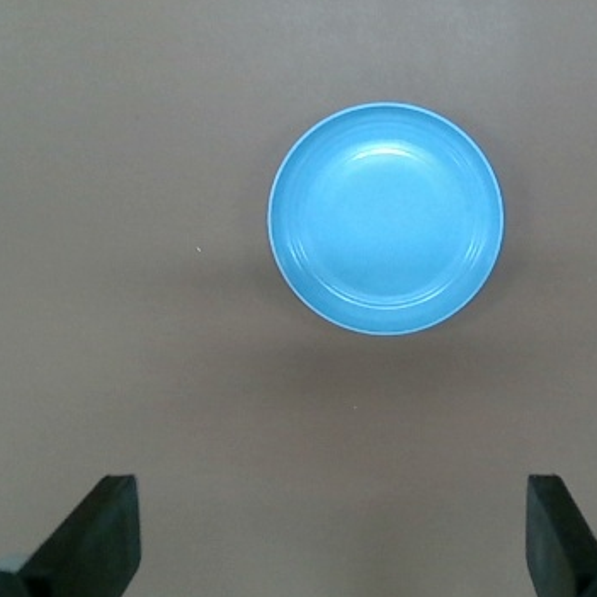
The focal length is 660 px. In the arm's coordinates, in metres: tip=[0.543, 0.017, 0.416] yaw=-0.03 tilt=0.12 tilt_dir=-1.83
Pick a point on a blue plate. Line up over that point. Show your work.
Blue plate: pixel (388, 220)
Spot straight below the gripper: (376, 215)
Error right in the image ≈ 0.010 m
Error up in the image ≈ -0.005 m
Image right, in the arm's axes = (cos(yaw), sin(yaw)) = (cos(-0.03), sin(-0.03)) = (1.000, -0.030)
Image up, in the arm's axes = (-sin(yaw), cos(yaw)) = (0.030, 1.000)
Move = error right × image right + error up × image up = 0.010 × (1.000, -0.030) + (-0.005) × (0.030, 1.000) = (0.010, -0.005) m
New position = tip + move = (0.543, 0.017) + (0.010, -0.005) = (0.553, 0.012) m
Length of the move = √(0.010² + (-0.005)²) = 0.011 m
Lined up to begin with (within 0.02 m)? 0.011 < 0.02, so yes
